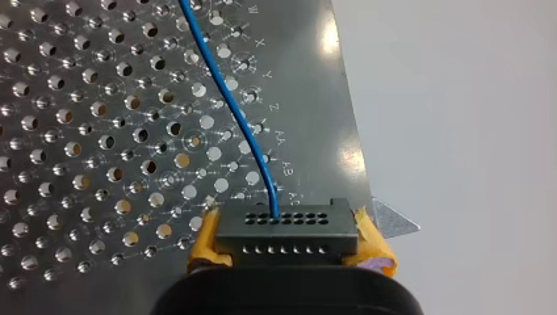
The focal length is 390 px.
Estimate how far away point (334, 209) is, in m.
0.13
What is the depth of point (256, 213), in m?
0.13
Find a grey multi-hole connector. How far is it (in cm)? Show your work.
Pixel: (308, 238)
Edges: (215, 236), (356, 231)
Apparent size = sqrt((356 - 215)**2 + (236 - 231)**2) = 141 px
Physical size ~ 4.3 cm
Depth = focal length * physical size / apparent size = 390 * 4.3 / 141 = 11.9 cm
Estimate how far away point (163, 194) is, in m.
0.24
